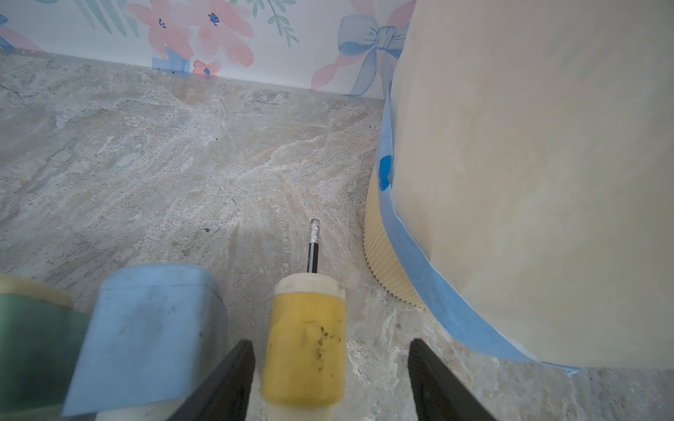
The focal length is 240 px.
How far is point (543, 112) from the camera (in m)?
0.077
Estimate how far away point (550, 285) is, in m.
0.104
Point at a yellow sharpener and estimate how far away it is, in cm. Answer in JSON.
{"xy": [304, 346], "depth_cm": 12.4}
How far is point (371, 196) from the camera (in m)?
0.256
